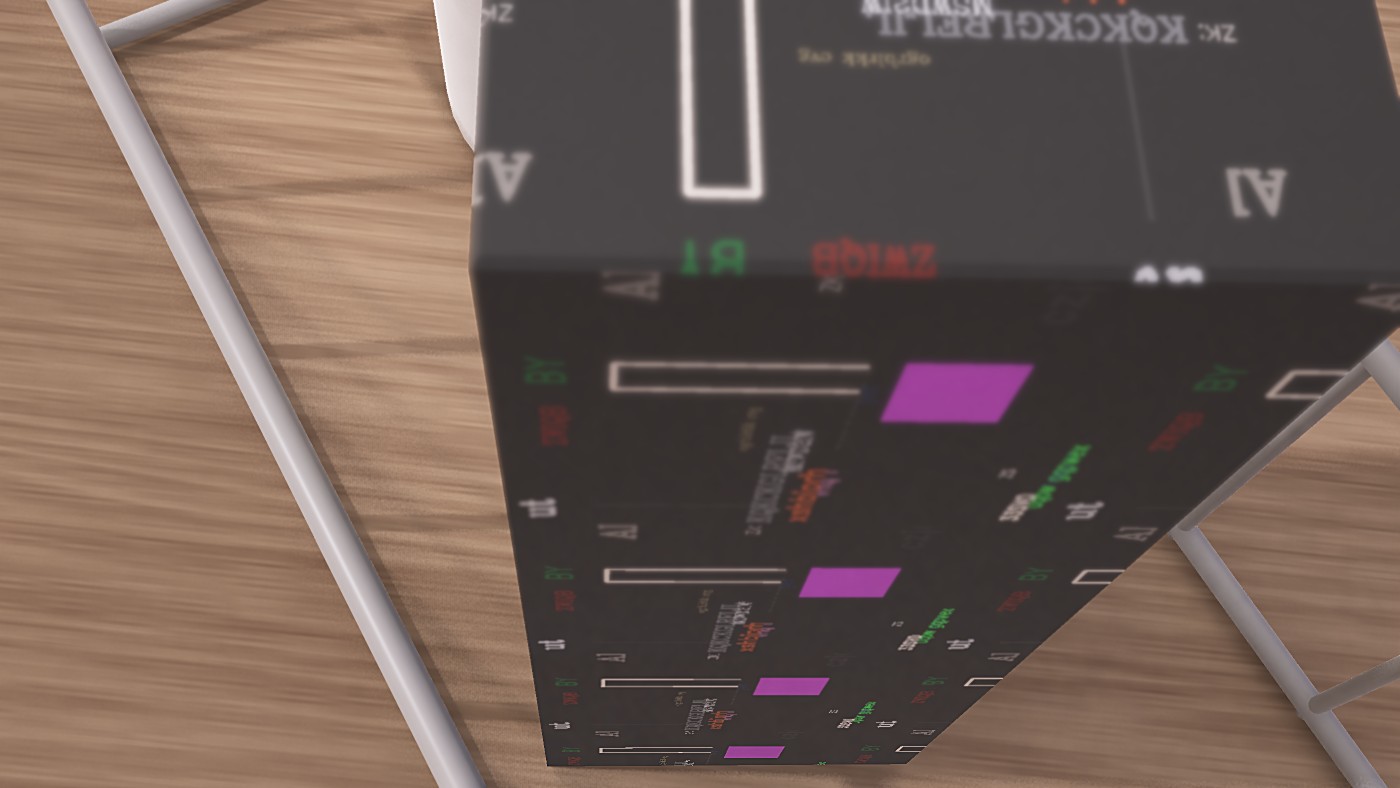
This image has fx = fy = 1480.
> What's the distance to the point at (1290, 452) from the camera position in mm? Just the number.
341
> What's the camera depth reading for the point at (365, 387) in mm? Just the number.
332
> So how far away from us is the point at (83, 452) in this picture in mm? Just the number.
321
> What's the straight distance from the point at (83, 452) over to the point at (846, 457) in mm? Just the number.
231
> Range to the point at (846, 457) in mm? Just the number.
144
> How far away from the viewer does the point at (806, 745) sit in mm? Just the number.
284
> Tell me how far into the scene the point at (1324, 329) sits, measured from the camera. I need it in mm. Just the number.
119
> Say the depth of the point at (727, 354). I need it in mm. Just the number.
122
